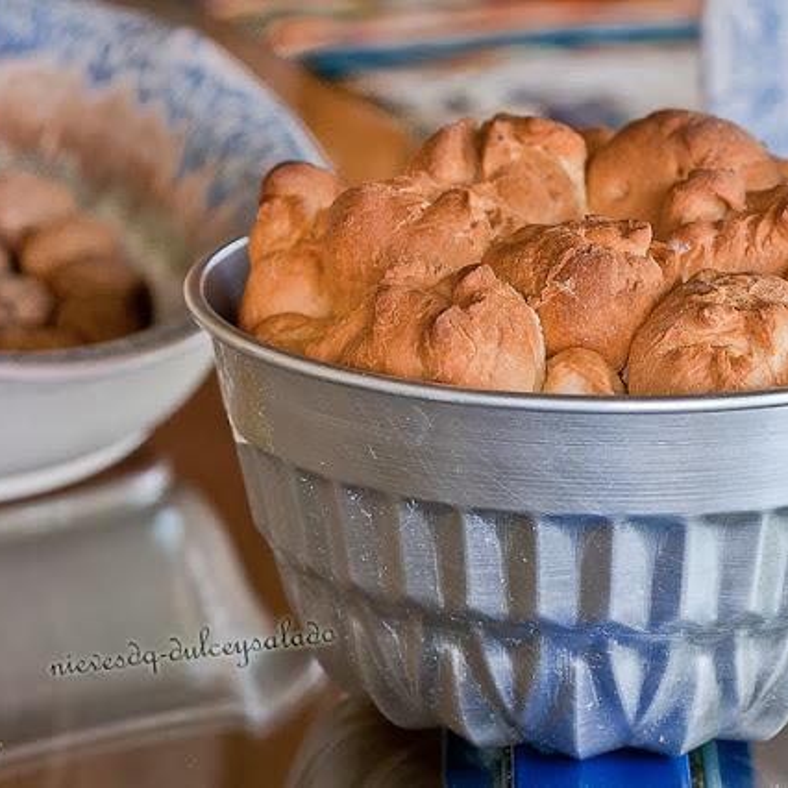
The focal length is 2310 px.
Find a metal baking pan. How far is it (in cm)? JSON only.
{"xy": [596, 535], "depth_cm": 63.8}
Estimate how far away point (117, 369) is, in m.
0.897
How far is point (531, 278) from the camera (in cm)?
66.7
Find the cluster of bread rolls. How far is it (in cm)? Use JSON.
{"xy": [616, 259], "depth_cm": 66.6}
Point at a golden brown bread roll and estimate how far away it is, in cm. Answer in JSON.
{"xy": [428, 333], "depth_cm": 63.9}
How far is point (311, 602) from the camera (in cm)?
70.5
